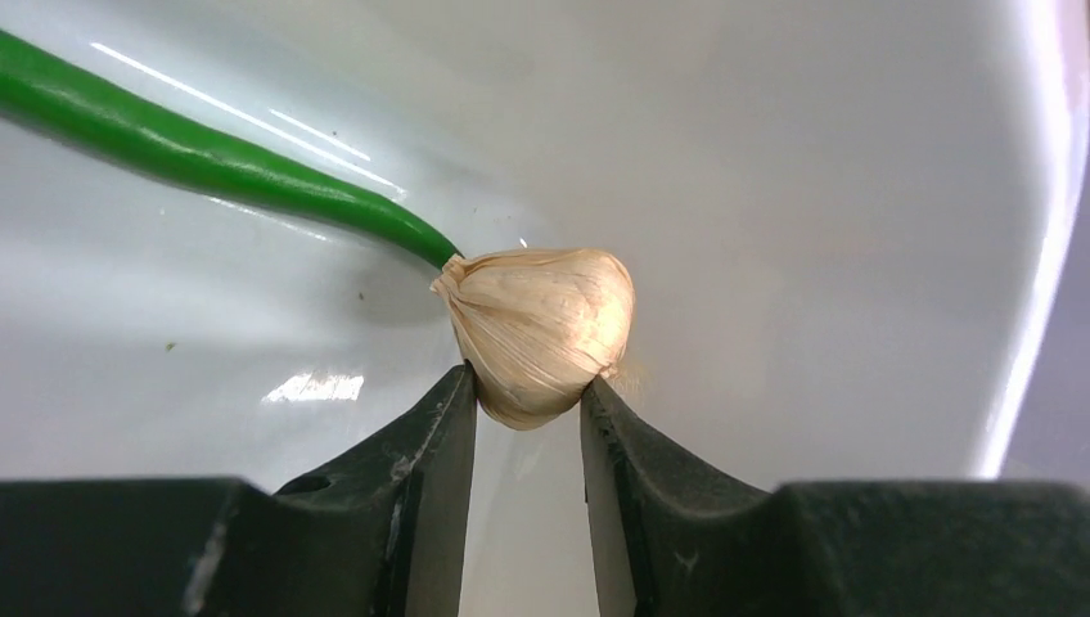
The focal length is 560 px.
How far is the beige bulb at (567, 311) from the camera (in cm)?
13.7
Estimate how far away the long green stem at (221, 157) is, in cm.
13.3
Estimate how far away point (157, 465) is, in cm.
14.3
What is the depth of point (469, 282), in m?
0.135
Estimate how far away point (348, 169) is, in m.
0.159
